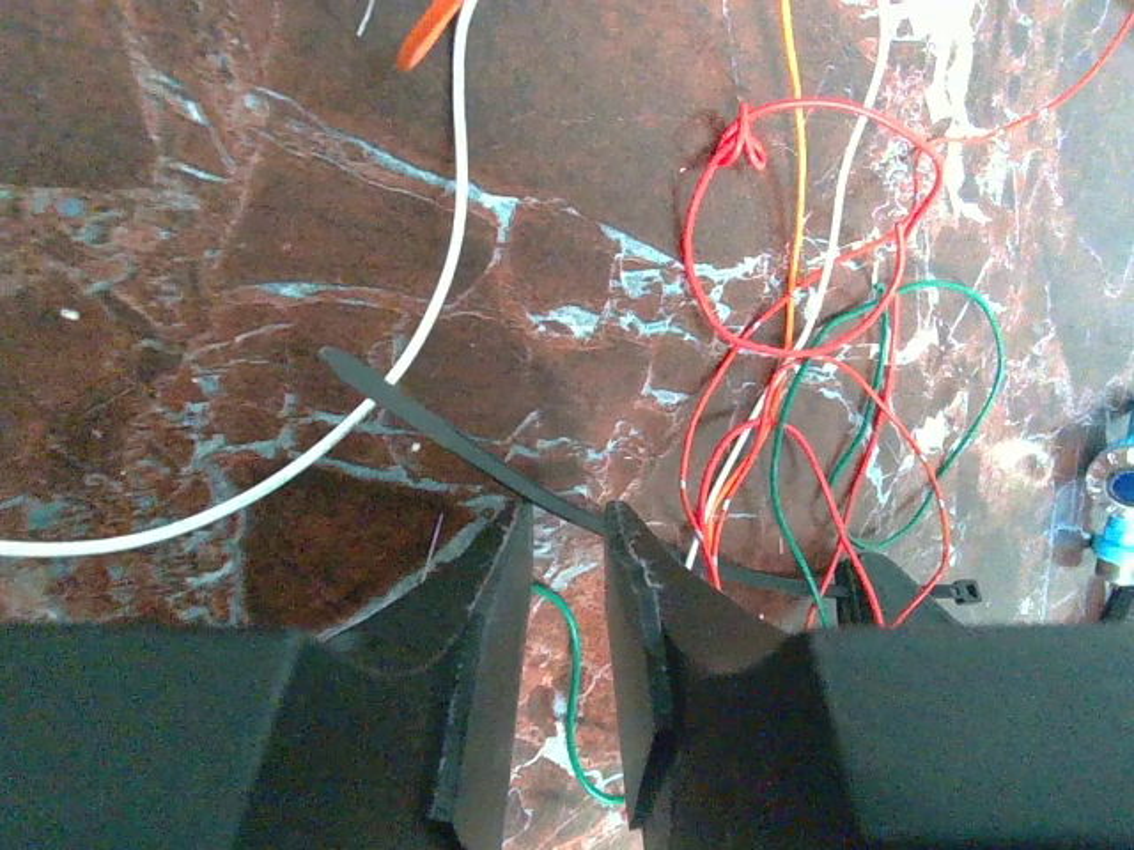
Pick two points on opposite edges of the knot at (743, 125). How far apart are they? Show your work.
Real span ≈ 1.1 cm
Endpoints: (741, 155), (746, 105)
Span in the image = √((746 - 741)² + (155 - 105)²) = 50 px
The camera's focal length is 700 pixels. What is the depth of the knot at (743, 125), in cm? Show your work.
Depth = focal length · real span / span in the image = 700 · 1.1 / 50 = 15.4 cm
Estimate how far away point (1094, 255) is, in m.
0.310
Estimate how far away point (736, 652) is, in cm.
6.4
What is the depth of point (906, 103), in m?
0.201
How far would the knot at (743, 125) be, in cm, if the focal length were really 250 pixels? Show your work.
Depth = focal length · real span / span in the image = 250 · 1.1 / 50 = 5.5 cm
